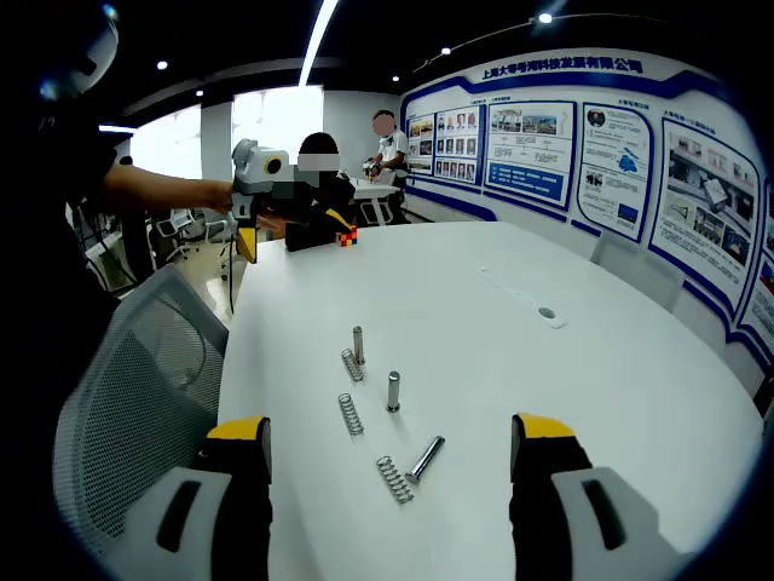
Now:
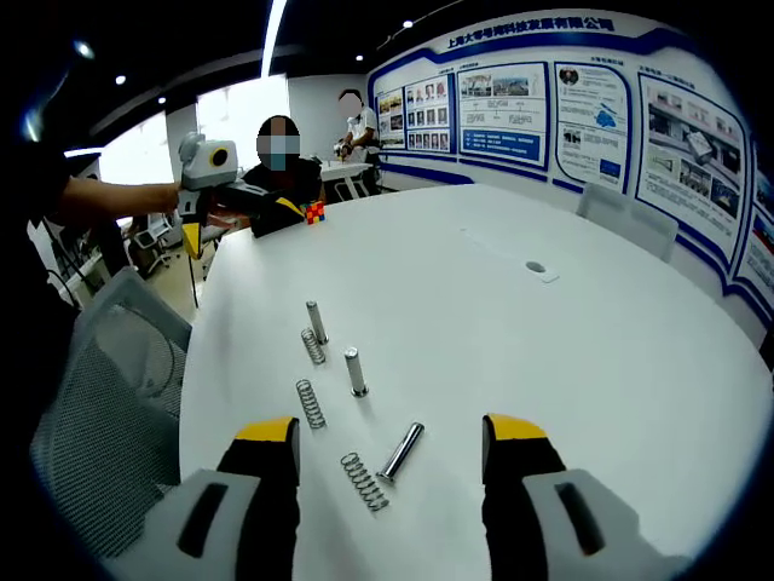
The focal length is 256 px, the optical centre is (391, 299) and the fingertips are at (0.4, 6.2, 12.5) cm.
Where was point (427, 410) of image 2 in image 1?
[448, 427]
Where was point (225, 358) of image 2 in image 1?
[261, 365]
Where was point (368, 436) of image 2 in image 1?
[399, 443]
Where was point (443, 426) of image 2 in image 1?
[461, 440]
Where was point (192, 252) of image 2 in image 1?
[249, 256]
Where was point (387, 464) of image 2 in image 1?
[414, 467]
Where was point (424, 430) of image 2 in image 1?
[445, 443]
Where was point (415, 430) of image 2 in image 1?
[437, 442]
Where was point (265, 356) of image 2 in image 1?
[305, 368]
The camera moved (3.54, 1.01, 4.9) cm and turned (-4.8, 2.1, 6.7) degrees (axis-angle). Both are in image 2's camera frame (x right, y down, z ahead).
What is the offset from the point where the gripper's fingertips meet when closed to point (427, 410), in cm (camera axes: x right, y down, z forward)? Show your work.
Same point in image 1: (448, 427)
Lens distortion: too large to triangulate
Depth by eye ~ 21.6 cm
Right of the camera ~ 3.3 cm
Down from the camera ~ 10.1 cm
Offset = (right, down, depth) - fingertips = (3.3, 10.1, 21.6) - (0.4, 6.2, 12.5) = (2.9, 3.9, 9.1) cm
Between the fingers? no
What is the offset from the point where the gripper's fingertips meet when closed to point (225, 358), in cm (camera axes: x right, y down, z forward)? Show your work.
Same point in image 1: (261, 365)
Lens distortion: too large to triangulate
Depth by eye ~ 27.4 cm
Right of the camera ~ -21.5 cm
Down from the camera ~ 7.7 cm
Offset = (right, down, depth) - fingertips = (-21.5, 7.7, 27.4) - (0.4, 6.2, 12.5) = (-21.9, 1.5, 14.9) cm
Between the fingers? no
